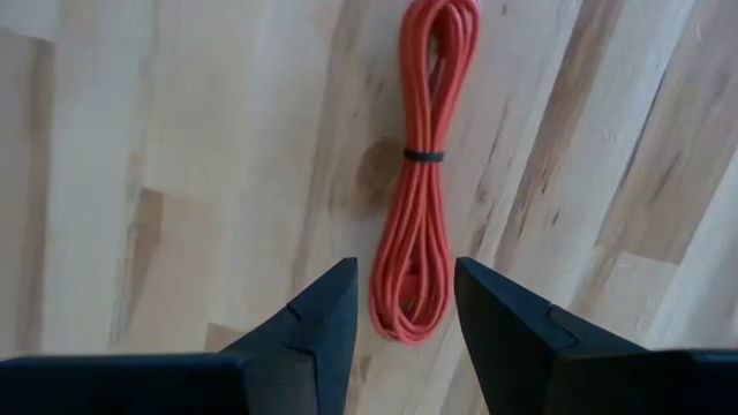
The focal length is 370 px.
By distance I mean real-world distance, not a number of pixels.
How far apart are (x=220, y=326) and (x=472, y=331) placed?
15.2 cm

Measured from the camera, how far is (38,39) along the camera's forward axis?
0.543ft

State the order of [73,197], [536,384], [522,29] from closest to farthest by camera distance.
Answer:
[536,384]
[522,29]
[73,197]

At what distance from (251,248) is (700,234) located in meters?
0.216

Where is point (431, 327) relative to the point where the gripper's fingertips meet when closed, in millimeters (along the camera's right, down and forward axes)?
(16, 39, 70)

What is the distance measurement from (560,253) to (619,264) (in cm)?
3.0

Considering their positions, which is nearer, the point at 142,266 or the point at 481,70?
the point at 481,70

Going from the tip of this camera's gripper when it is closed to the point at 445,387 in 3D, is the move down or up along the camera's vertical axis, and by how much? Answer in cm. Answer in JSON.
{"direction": "down", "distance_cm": 7.8}

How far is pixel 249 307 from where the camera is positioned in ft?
0.630

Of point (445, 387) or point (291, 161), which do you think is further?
point (445, 387)

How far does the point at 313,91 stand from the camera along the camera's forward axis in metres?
0.167

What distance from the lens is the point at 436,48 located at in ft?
0.500

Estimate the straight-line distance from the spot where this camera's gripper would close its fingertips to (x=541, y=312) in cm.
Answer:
4.4

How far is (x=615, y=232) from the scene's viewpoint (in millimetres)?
176

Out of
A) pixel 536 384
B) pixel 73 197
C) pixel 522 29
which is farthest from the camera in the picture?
pixel 73 197

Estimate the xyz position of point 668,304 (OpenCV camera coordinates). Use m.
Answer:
(0.145, 0.049, 0.184)

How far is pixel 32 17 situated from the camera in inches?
6.44

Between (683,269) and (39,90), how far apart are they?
316mm

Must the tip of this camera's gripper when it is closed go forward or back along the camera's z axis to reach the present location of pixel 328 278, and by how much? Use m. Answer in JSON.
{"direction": "back", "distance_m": 0.020}

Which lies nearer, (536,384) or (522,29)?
(536,384)

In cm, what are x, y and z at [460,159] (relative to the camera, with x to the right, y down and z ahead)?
(3.9, -2.2, 17.1)

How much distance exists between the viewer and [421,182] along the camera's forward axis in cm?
16.3

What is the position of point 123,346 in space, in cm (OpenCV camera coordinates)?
(-13.7, 7.5, 20.0)

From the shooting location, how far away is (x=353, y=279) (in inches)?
3.62

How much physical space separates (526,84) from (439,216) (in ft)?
0.226

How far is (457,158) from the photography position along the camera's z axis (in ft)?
0.561
